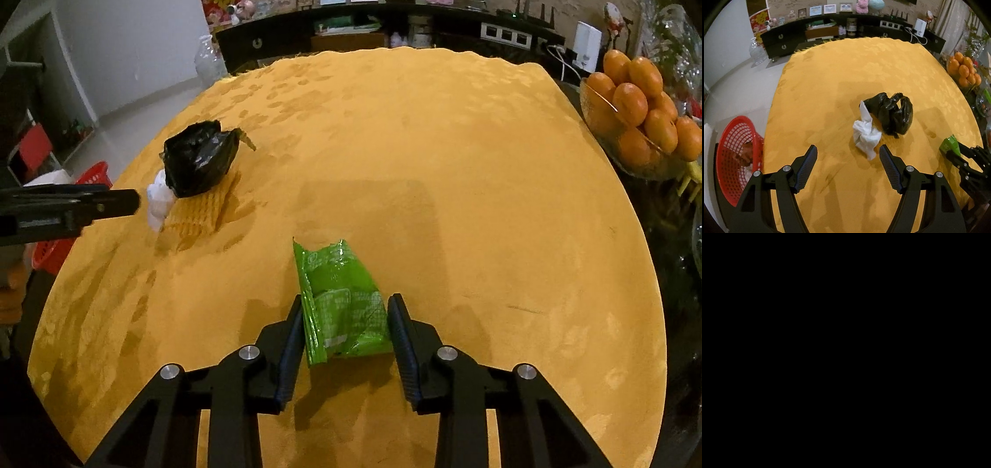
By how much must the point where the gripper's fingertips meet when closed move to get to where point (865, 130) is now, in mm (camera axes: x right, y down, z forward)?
(23, -21, 8)

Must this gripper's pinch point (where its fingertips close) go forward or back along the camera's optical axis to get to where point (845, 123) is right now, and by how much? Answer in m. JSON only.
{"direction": "forward", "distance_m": 0.048}

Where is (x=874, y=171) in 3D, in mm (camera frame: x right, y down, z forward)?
(37, 74, 142)

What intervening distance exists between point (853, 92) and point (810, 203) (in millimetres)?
207

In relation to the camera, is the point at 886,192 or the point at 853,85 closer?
the point at 886,192

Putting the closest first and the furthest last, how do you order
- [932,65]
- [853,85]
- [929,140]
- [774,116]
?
[929,140], [774,116], [853,85], [932,65]

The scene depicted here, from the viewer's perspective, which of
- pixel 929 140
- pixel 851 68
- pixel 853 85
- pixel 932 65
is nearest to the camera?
pixel 929 140

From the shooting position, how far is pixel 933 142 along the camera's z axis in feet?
0.530

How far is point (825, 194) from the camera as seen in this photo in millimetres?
124

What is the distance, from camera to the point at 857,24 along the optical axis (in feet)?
3.019

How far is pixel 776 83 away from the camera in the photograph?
81.2 cm

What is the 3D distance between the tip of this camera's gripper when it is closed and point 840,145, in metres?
0.032

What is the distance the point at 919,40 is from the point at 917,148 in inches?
56.50

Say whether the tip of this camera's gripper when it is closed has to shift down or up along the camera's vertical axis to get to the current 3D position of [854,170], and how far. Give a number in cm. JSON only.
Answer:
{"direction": "down", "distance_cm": 3.6}

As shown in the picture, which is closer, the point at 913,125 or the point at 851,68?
the point at 913,125

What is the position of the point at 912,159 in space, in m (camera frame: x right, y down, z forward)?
(0.105, 0.066, 0.148)

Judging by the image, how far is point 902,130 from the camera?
13.0cm

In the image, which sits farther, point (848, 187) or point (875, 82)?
point (875, 82)

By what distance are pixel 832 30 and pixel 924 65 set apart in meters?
1.053

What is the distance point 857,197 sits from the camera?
123mm

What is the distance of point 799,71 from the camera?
252 mm

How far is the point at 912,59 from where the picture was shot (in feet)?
1.021

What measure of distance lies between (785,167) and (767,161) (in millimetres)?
114

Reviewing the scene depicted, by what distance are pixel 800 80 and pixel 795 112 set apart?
0.090 m

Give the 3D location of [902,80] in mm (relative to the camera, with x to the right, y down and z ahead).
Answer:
(135, -95, 240)

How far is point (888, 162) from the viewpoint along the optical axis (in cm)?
8.8

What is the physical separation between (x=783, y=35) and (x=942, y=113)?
1.364 meters
